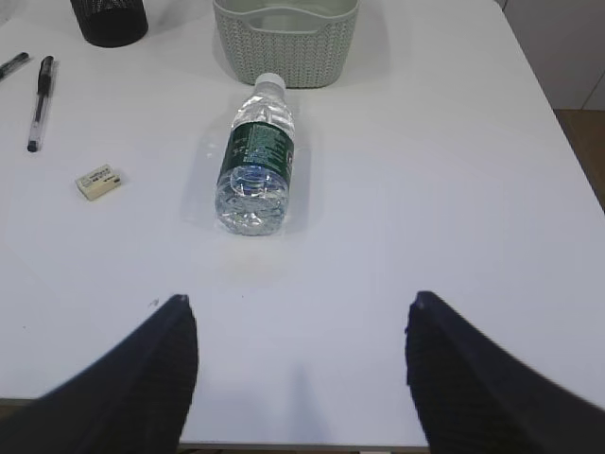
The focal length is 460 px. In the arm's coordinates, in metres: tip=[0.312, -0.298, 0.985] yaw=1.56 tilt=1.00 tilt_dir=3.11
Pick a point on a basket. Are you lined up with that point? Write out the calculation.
Basket: pixel (286, 43)
Where the gripper would land if lowered straight down: (285, 429)
Error right in the image ≈ -0.001 m
Error up in the image ≈ 0.349 m
Image right, in the arm's axes = (cos(yaw), sin(yaw)) = (cos(1.56), sin(1.56)) = (0.011, 1.000)
Image up, in the arm's axes = (-sin(yaw), cos(yaw)) = (-1.000, 0.011)
Move = error right × image right + error up × image up = -0.001 × (0.011, 1.000) + 0.349 × (-1.000, 0.011) = (-0.349, 0.003) m
New position = tip + move = (0.312, -0.298) + (-0.349, 0.003) = (-0.037, -0.295) m
Length of the move = √((-0.349)² + 0.003²) = 0.349 m
Lined up (within 0.02 m)? 0.349 ≥ 0.02, so no
